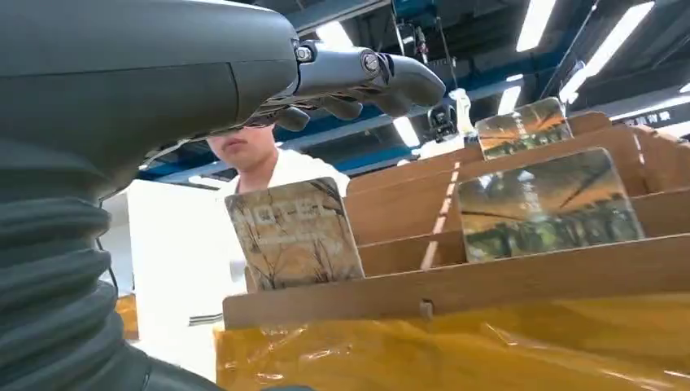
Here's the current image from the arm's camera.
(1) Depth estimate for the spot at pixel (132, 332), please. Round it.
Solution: Roughly 58 centimetres
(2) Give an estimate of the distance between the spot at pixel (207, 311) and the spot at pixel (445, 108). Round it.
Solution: Roughly 194 centimetres
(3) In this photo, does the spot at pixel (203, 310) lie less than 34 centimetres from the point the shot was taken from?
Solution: No
